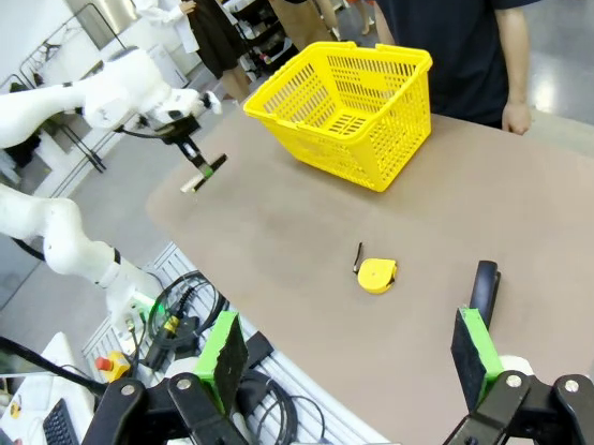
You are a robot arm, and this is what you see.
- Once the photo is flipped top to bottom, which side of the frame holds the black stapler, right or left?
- Right.
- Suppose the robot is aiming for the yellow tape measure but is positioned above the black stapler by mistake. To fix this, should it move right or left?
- Left.
